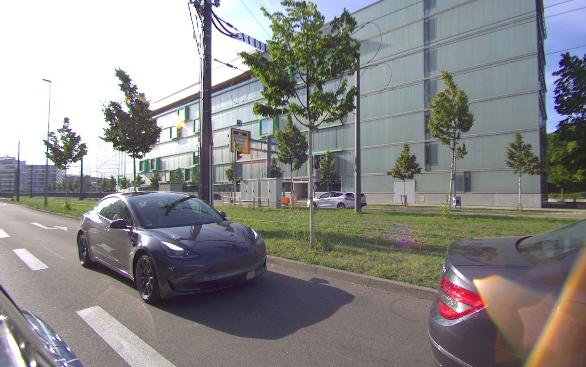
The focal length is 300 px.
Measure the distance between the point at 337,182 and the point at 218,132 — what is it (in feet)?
114

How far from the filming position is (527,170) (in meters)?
25.3

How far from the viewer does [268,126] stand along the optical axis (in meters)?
53.3

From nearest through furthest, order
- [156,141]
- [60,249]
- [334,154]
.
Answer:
[60,249], [156,141], [334,154]

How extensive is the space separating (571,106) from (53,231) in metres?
43.0

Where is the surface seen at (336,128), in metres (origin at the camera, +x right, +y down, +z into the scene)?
(6.95, -7.58, 44.47)

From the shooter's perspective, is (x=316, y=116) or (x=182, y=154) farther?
(x=182, y=154)

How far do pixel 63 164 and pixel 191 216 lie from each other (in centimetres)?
2028

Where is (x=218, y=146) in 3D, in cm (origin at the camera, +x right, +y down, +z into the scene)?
(-1469, -734, 6404)

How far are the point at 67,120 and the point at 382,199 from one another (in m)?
33.6

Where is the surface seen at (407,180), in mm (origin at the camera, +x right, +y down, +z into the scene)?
(14521, -253, 37110)

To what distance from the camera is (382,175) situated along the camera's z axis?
39243 millimetres

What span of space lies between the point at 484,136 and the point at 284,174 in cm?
2867

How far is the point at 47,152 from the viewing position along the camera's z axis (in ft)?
81.5

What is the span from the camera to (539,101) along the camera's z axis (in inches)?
1149

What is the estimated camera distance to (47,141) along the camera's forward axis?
24.8 m

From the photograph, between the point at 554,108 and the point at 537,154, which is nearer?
the point at 537,154

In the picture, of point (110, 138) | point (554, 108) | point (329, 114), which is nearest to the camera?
point (329, 114)

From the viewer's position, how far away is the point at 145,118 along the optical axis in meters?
13.7

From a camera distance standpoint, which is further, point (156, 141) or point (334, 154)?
point (334, 154)

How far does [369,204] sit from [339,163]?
71.3 ft

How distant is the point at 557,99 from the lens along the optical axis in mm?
33266

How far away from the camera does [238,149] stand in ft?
99.3
